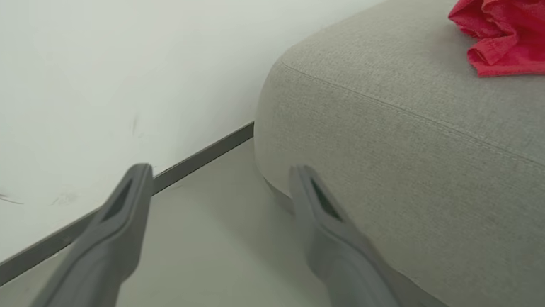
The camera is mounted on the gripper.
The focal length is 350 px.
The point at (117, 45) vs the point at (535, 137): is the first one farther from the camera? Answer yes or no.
yes
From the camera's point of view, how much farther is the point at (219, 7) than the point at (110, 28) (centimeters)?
13.8
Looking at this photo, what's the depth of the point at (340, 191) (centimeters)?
52.0
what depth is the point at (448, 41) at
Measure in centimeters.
48.9
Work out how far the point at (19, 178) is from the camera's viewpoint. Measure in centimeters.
55.3
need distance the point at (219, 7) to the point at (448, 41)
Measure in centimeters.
43.0
